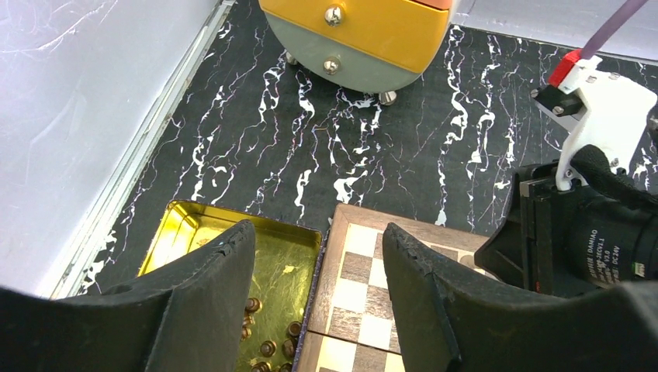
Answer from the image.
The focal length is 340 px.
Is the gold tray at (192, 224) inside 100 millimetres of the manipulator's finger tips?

No.

